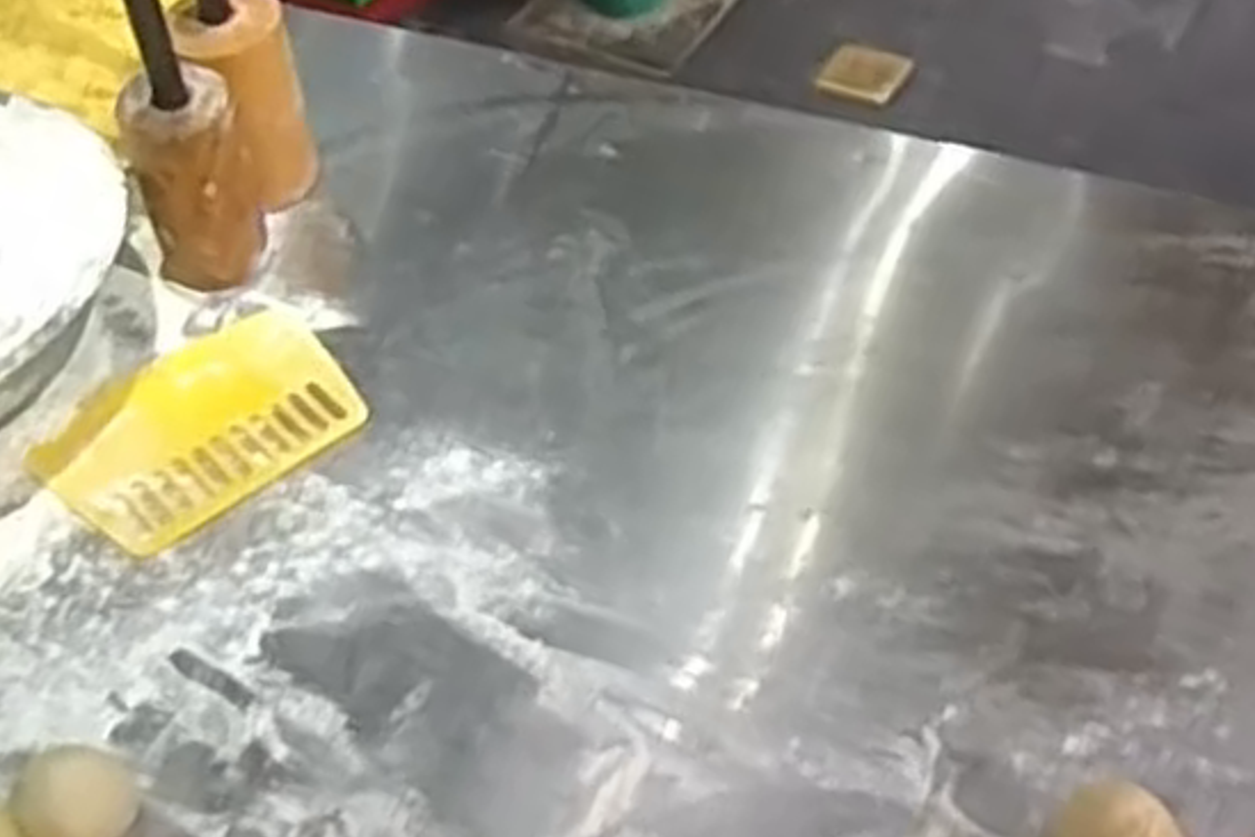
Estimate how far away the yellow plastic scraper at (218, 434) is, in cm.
80.1
